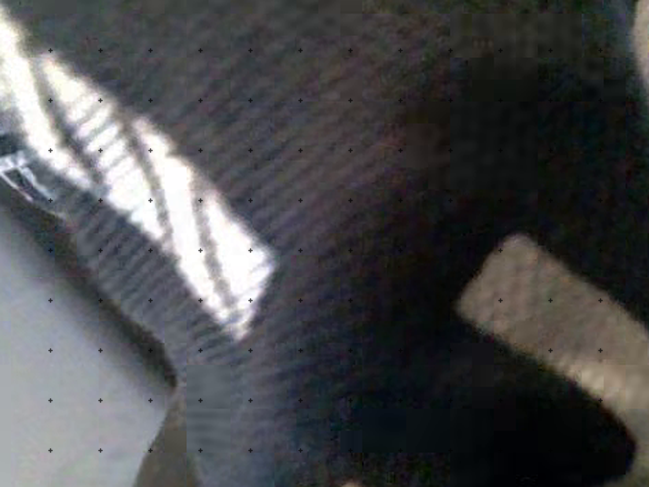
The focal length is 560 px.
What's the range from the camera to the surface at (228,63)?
Roughly 56mm
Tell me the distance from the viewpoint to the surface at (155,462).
Roughly 70mm
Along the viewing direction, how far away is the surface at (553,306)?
Roughly 55mm
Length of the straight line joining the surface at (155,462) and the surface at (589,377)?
Roughly 52mm
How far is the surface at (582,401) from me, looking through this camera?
Roughly 55mm
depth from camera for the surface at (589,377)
Roughly 54mm
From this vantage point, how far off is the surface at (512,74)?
Roughly 55mm
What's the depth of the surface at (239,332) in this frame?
Roughly 58mm
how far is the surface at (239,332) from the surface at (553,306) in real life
Roughly 32mm
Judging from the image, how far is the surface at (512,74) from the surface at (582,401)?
Roughly 34mm
